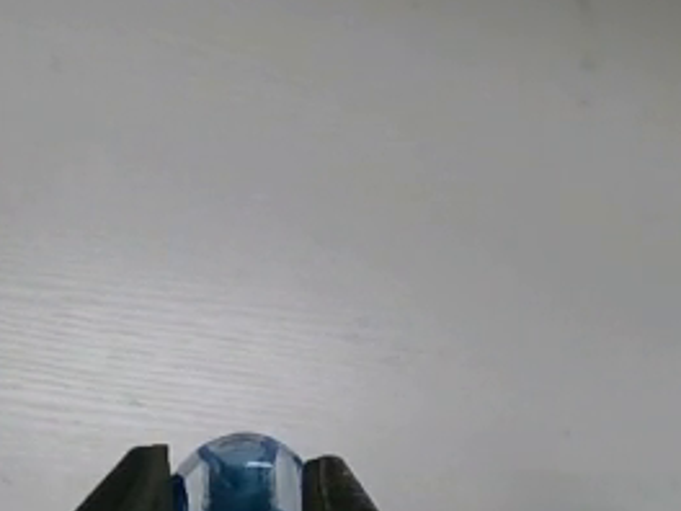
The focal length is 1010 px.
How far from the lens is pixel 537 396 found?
0.416 m

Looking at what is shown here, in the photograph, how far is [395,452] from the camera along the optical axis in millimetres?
377

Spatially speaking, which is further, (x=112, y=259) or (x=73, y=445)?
(x=112, y=259)

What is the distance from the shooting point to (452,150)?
0.432 m

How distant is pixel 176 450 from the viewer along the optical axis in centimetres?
33.7

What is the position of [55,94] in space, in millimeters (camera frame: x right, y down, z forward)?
(-100, -56, 354)

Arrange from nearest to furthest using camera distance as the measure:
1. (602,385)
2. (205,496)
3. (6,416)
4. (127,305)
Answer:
(205,496), (6,416), (127,305), (602,385)

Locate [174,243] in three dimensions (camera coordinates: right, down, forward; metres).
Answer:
(-0.059, -0.004, 0.359)

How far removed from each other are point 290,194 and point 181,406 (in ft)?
0.308

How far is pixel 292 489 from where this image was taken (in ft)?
0.502

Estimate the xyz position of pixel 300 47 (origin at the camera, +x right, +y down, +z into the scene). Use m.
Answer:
(-0.016, -0.081, 0.410)

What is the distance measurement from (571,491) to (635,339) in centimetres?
8.0

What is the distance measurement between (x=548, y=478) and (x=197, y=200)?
17.9cm

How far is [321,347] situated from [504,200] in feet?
0.374

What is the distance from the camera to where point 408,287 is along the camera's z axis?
1.317ft

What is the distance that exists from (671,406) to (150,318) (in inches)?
9.45

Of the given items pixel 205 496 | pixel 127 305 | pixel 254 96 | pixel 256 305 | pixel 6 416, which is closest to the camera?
pixel 205 496

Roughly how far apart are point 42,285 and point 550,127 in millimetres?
241

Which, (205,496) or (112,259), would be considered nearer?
(205,496)

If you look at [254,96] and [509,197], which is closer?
[254,96]

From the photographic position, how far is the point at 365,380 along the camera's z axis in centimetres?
38.0

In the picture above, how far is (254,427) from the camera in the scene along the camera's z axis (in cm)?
35.2

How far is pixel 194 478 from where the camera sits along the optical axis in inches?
5.79
